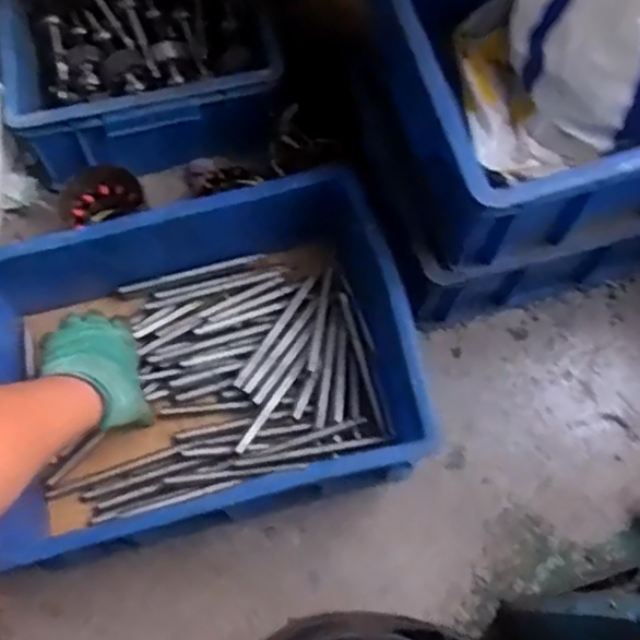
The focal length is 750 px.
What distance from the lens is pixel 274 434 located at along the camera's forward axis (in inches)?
29.96

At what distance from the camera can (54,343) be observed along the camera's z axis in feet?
2.35

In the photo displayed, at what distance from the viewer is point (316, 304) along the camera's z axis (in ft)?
2.65

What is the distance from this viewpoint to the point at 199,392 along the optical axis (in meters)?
0.79

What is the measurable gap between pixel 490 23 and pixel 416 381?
0.38 metres

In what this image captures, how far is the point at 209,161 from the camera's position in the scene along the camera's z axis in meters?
0.89

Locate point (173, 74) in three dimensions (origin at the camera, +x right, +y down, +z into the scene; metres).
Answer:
(-0.167, -0.279, 0.848)

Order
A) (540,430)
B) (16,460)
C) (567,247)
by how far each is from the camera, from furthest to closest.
(540,430), (567,247), (16,460)

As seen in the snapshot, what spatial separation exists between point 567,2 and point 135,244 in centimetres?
44.1

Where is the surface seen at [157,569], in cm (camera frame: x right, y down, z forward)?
(-16.3, 25.1, 75.5)

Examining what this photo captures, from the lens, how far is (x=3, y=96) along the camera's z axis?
0.76 meters

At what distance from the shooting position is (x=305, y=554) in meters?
0.76

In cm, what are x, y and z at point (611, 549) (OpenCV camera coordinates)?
(28.4, 22.5, 75.2)

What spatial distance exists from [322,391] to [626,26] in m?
0.42

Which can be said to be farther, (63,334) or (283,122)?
(283,122)

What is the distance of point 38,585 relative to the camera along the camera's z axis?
0.73m

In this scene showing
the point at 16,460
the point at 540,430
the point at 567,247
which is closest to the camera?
the point at 16,460

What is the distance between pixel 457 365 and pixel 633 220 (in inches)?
8.99

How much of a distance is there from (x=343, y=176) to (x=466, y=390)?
0.859 feet

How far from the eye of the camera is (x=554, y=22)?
63.4 centimetres

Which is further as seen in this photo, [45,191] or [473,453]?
[45,191]

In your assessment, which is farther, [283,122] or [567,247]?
[283,122]

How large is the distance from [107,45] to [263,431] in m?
0.48
